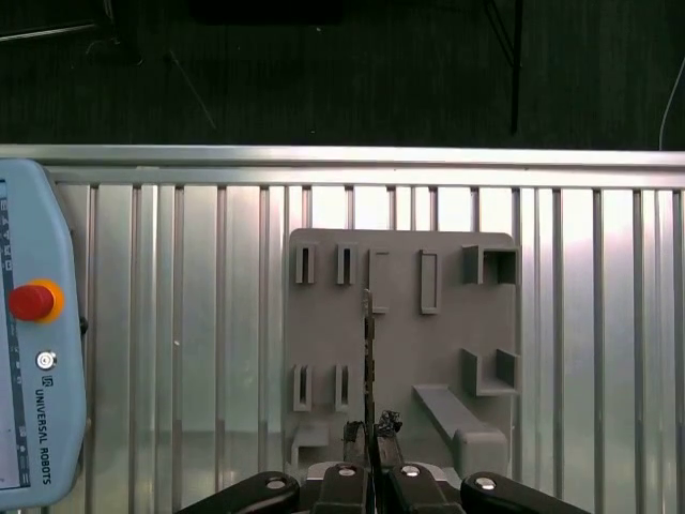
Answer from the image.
Operator: Which one is less deep in the scene, the spot at pixel column 148, row 88 or the spot at pixel column 577, row 471?
Robot: the spot at pixel column 577, row 471
Operator: Which one is less deep in the scene, the spot at pixel column 214, row 131 or the grey fixture tray at column 427, row 352?
Robot: the grey fixture tray at column 427, row 352
Operator: Which one is less deep in the scene, the spot at pixel column 164, row 418 or the spot at pixel column 254, row 57?
Robot: the spot at pixel column 164, row 418
Operator: The grey fixture tray at column 427, row 352 and the spot at pixel column 617, row 443: distance?
Robot: 8.0 in
